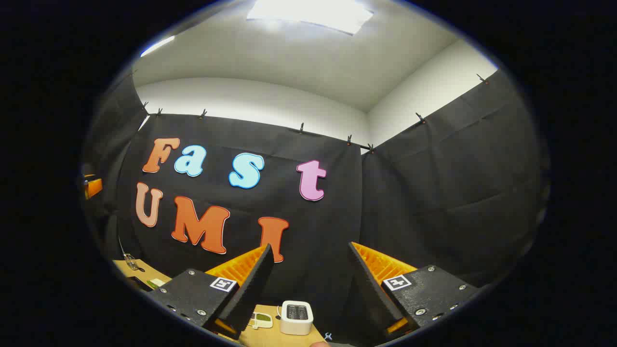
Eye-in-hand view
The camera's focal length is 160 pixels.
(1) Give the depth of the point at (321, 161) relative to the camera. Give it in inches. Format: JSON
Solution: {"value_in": 38.1}
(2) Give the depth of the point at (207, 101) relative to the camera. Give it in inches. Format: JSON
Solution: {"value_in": 67.9}
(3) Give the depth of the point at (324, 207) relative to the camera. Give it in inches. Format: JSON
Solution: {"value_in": 32.9}
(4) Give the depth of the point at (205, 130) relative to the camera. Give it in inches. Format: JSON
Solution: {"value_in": 36.1}
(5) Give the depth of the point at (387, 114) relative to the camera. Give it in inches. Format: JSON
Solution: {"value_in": 72.5}
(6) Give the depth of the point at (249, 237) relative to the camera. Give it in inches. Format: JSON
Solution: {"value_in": 26.9}
